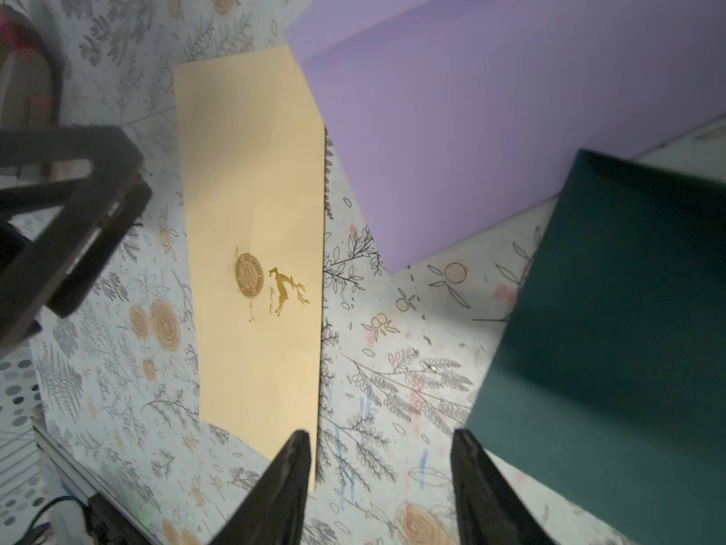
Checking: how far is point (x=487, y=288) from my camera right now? About 11.3 centimeters from the camera.
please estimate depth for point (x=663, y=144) Looks like 8.1 centimeters.
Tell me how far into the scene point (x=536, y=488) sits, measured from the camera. That's 11.6 centimeters.
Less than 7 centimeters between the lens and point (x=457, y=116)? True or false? False
